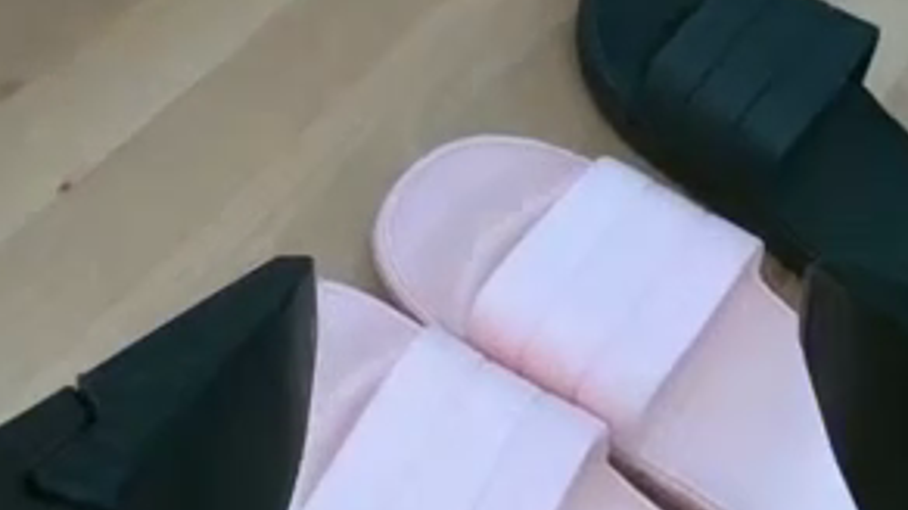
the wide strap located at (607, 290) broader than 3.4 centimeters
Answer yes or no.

Yes.

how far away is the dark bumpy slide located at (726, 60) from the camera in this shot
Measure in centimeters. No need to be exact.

41 centimeters.

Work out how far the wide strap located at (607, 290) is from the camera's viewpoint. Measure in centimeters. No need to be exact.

35 centimeters.

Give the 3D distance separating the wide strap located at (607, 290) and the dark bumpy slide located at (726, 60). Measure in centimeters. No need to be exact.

12 centimeters.

